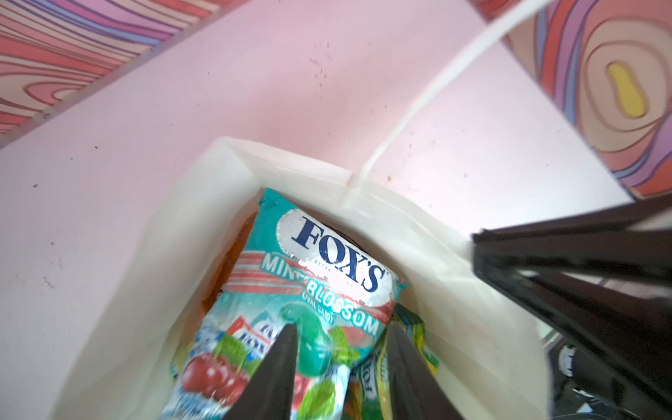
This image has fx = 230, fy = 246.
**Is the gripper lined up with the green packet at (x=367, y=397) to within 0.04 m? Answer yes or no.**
No

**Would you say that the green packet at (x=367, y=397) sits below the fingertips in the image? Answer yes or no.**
Yes

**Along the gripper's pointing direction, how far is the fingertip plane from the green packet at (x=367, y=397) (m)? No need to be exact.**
0.03

